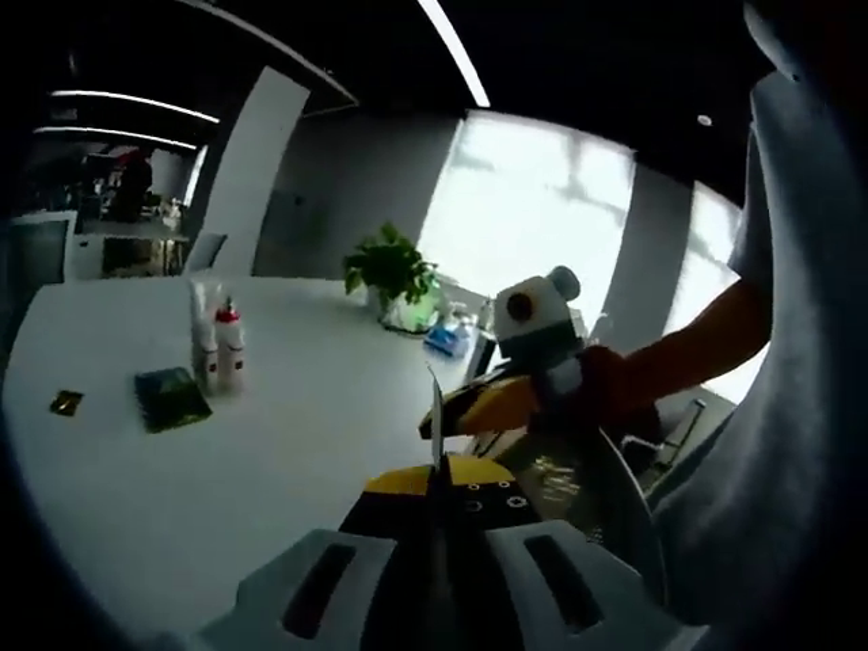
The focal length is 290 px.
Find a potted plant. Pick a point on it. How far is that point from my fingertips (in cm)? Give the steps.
Where the fingertips would meet: pixel (433, 436), depth ≈ 12.4 cm
Potted plant: pixel (387, 263), depth ≈ 114.5 cm
Ahead = object depth - fingertip depth = 114.5 - 12.4 = 102.1 cm
Right of the fingertips ≈ -20.9 cm
Down from the fingertips ≈ -30.0 cm
Straight-line distance = √(ahead² + right² + down²) = √(102.1² + (-20.9)² + (-30.0)²) = 108.4 cm
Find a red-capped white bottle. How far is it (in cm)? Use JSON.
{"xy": [231, 332], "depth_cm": 37.5}
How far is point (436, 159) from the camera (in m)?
2.498
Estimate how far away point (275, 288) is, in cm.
110.3
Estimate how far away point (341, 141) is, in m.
2.772
